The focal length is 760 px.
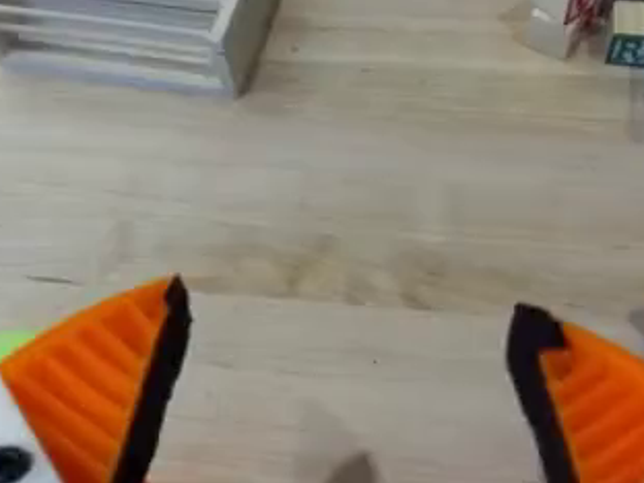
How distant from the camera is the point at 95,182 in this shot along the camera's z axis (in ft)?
1.64

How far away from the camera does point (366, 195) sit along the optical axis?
47.7 cm

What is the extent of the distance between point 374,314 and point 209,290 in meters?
0.10

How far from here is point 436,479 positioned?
38.7 centimetres

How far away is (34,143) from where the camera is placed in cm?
52.0

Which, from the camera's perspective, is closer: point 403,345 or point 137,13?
point 403,345

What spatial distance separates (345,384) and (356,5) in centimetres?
28.8

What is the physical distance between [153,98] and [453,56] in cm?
20.9

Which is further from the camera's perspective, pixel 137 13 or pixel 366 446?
pixel 137 13

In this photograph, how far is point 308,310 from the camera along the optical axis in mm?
441

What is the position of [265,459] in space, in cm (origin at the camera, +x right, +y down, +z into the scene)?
(-3.0, 11.7, 40.1)

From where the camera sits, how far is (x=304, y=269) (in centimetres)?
45.5

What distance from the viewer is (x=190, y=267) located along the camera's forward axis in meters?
0.46

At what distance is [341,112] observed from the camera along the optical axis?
51.0cm

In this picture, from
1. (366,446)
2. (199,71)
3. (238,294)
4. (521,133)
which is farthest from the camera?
(199,71)

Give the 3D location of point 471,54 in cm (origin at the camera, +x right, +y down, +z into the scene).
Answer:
(10.4, -12.9, 52.4)

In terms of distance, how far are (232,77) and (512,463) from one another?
29.9cm

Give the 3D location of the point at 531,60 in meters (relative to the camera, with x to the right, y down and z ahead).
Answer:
(0.143, -0.123, 0.517)

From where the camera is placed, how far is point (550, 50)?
0.51m

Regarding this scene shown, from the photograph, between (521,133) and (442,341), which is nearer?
(442,341)

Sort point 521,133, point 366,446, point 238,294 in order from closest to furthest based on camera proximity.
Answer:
1. point 366,446
2. point 238,294
3. point 521,133

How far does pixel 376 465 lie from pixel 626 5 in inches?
13.26

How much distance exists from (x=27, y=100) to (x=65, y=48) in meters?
0.05
